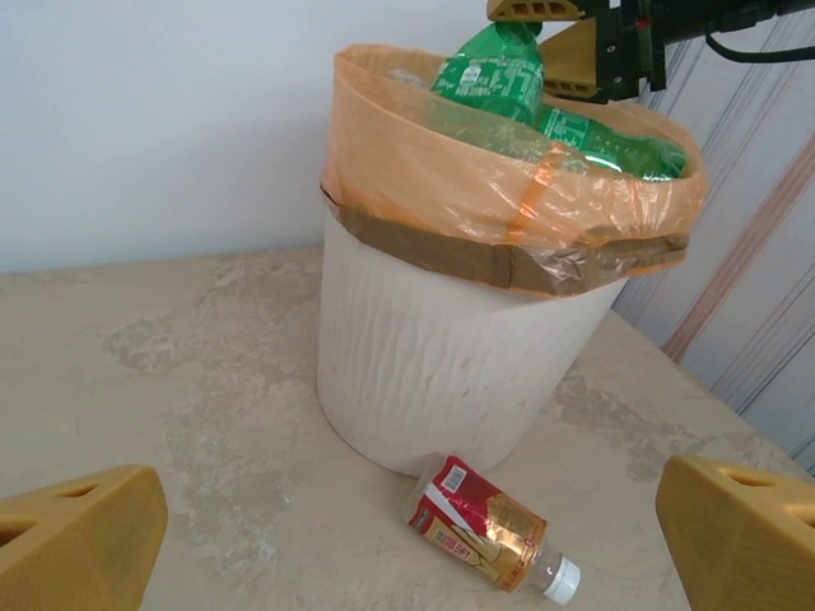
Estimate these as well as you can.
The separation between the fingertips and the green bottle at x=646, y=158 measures 318 millimeters.
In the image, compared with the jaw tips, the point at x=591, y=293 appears higher.
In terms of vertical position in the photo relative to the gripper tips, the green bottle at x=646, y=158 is further up.
